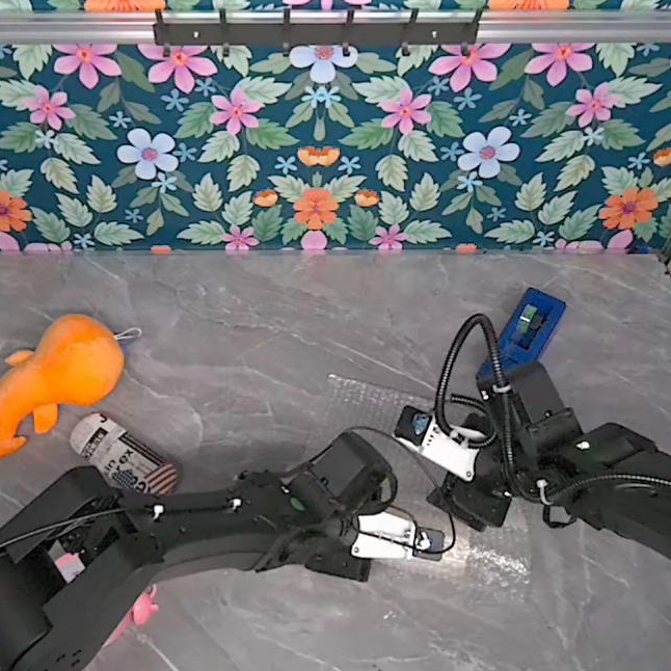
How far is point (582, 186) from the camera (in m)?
1.168
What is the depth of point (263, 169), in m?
1.143
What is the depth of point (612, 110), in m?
1.068
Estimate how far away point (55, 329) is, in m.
1.029
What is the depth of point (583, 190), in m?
1.173
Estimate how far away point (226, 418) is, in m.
1.039
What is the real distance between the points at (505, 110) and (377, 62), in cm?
20.5
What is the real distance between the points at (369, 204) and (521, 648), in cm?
66.2
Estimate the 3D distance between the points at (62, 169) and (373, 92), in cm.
47.2
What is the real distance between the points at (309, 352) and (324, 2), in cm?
47.1
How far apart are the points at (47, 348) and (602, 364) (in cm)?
78.1
